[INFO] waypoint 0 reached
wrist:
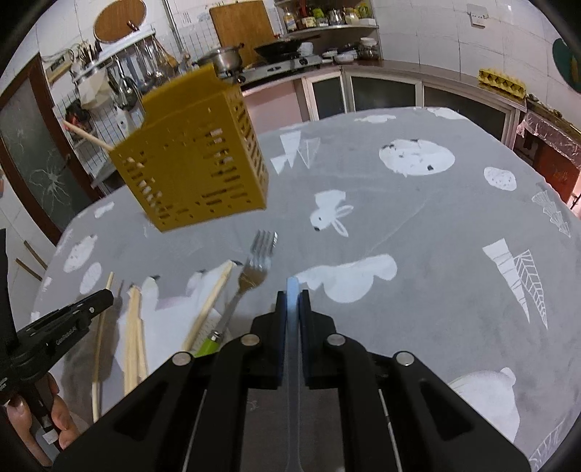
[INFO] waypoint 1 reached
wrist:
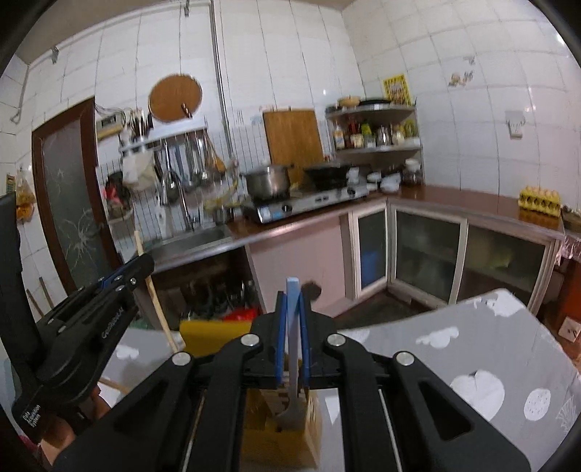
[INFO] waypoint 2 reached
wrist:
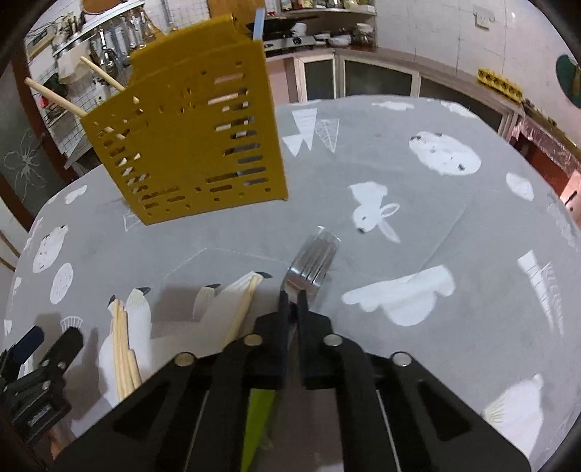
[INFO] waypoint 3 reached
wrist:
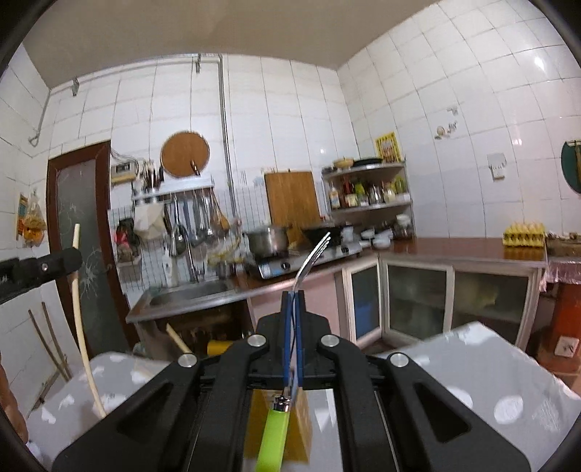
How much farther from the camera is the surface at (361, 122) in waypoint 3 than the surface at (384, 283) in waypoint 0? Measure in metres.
1.854 m

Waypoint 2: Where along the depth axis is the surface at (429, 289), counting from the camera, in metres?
0.126 m

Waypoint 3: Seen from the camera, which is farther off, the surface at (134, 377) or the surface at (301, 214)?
the surface at (301, 214)

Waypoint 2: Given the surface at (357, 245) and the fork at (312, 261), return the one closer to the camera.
the fork at (312, 261)

